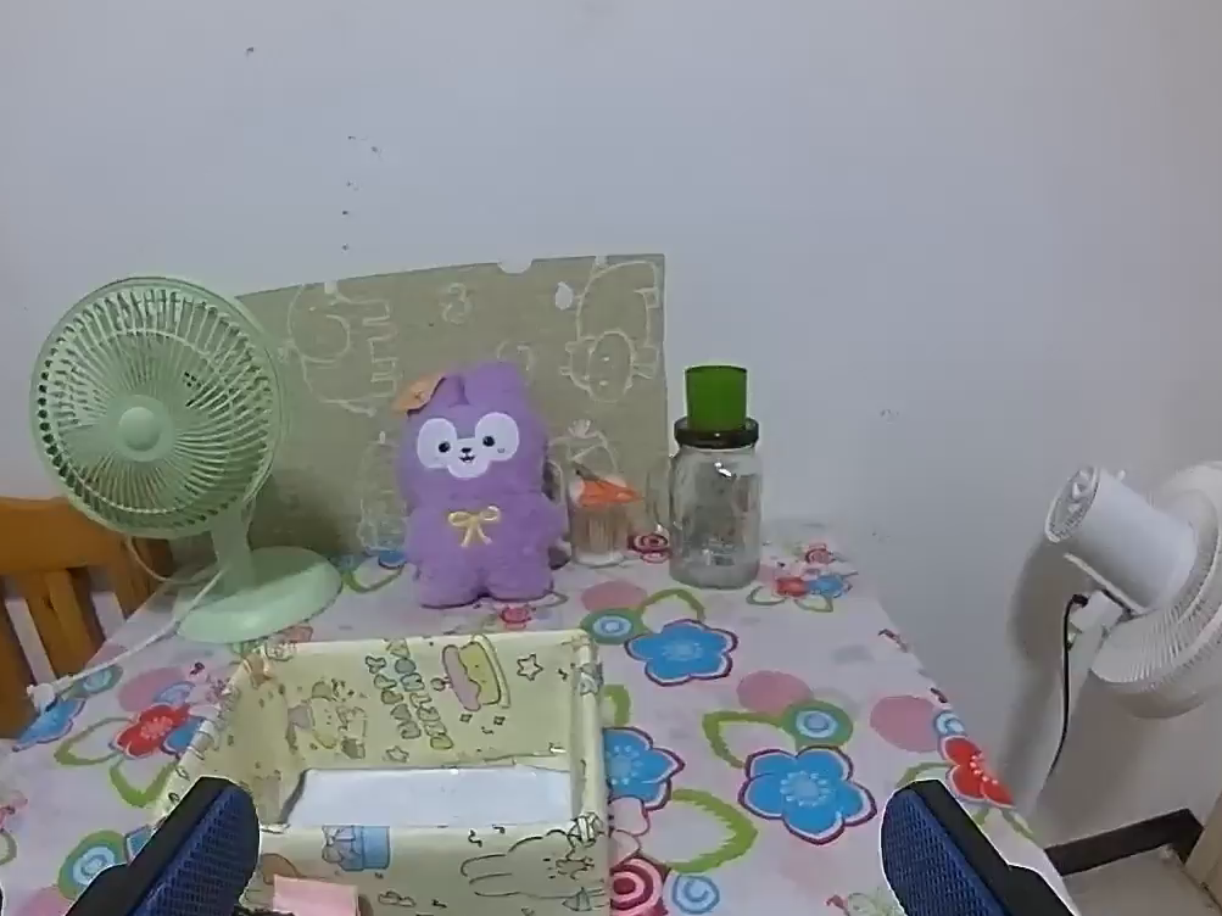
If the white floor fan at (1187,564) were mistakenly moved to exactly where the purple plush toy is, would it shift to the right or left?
Left
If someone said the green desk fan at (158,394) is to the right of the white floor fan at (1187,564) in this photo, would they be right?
No
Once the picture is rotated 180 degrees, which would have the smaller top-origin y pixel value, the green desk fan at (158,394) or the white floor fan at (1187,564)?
The white floor fan
